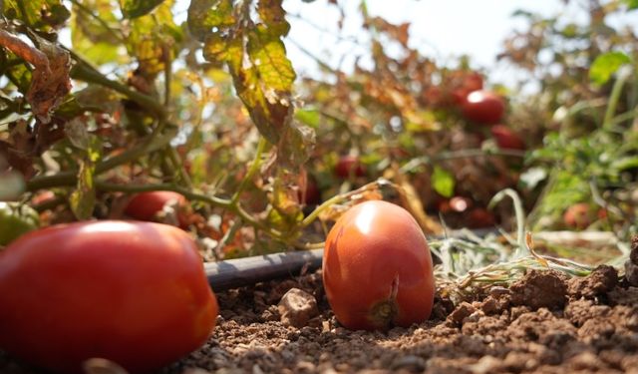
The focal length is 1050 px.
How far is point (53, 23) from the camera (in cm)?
57.9
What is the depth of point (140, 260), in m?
0.429
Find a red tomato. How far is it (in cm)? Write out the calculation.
Location: (378, 268)
Edge pixels: (367, 201), (387, 327)
Apparent span = √((387 − 367)² + (327 − 201)²) = 128 px
Physical span ≈ 6.1 cm
Distance from the camera = focal length × physical span / apparent span = 1050 × 6.1 / 128 = 50.0 cm
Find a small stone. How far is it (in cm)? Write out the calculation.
Location: (540, 290)
Edge pixels: (512, 292), (566, 287)
Apparent span = √((566 − 512)² + (292 − 287)²) = 54 px
Physical span ≈ 2.6 cm
Distance from the camera = focal length × physical span / apparent span = 1050 × 2.6 / 54 = 50.6 cm
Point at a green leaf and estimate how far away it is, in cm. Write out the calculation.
Location: (86, 182)
Edge pixels: (80, 219), (94, 136)
Apparent span = √((94 − 80)² + (219 − 136)²) = 84 px
Physical span ≈ 4.7 cm
Distance from the camera = focal length × physical span / apparent span = 1050 × 4.7 / 84 = 58.8 cm
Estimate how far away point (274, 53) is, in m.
0.562
